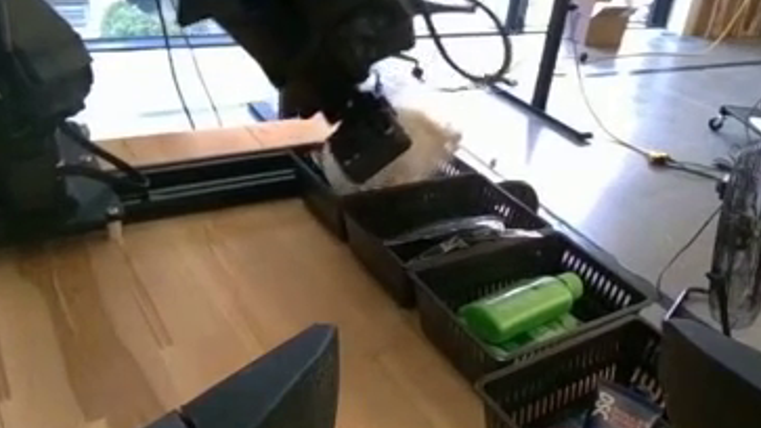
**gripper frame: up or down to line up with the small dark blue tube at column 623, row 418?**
Down.

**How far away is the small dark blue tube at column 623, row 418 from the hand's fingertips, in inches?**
13.6 in.

